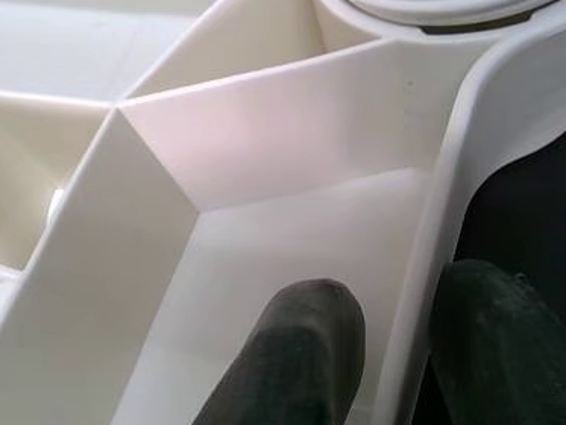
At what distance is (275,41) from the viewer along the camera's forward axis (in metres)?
0.136

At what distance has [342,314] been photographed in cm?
8.8

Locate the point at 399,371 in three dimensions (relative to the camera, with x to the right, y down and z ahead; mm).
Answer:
(15, 20, 76)

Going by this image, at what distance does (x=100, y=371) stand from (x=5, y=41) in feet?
0.425

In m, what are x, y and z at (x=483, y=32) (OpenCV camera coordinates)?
(0.033, -0.029, 0.100)

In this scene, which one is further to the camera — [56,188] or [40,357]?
[56,188]

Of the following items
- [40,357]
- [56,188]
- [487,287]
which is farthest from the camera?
[56,188]

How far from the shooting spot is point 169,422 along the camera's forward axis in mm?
127

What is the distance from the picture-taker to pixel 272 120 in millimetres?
120

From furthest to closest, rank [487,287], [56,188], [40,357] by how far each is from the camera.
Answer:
[56,188] → [40,357] → [487,287]

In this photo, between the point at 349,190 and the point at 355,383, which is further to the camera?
the point at 349,190

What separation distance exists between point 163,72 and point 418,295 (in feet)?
0.224

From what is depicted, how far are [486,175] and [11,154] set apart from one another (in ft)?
0.349

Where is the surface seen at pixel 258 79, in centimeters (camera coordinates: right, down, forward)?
(-0.4, -2.3, 11.2)

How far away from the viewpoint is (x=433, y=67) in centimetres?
10.7

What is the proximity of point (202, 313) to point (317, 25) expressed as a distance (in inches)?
2.70

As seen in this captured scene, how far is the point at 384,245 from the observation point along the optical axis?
0.131m

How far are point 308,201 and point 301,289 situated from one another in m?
0.051

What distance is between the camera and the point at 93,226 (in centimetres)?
12.1

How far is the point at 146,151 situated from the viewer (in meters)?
0.126

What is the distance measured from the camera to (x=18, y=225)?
14.5 centimetres

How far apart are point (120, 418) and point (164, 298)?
0.091 feet

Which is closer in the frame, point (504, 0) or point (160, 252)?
point (504, 0)
